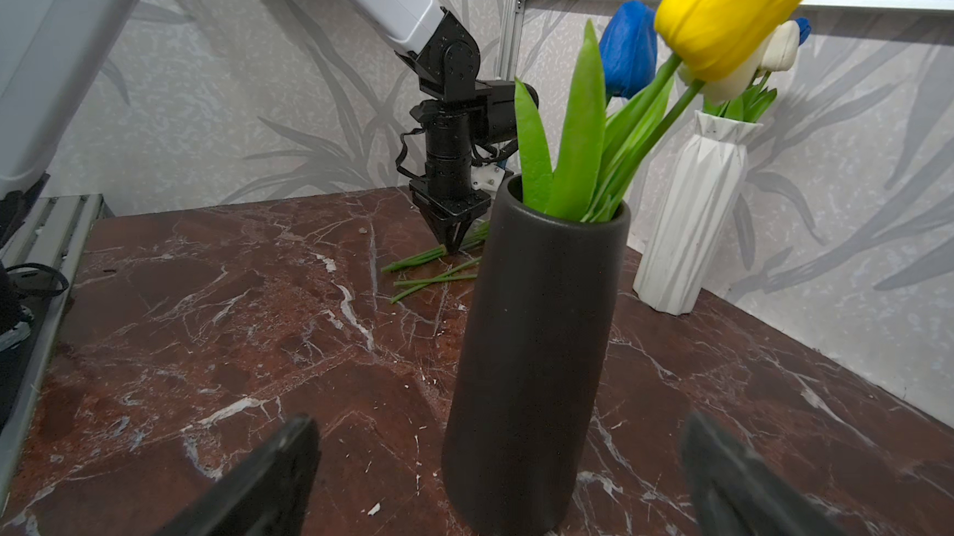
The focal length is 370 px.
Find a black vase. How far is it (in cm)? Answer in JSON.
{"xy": [547, 284], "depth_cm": 17.7}
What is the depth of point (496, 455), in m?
0.216
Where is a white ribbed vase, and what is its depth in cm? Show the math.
Position in the image: (712, 160)
Endpoints: (658, 309), (729, 119)
Apparent size = sqrt((729 - 658)^2 + (309 - 119)^2) = 203 px
Actual size ≈ 23.7 cm
Distance = focal length * actual size / apparent size = 370 * 23.7 / 203 = 43.2 cm
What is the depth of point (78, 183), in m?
0.536
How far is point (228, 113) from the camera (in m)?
0.611
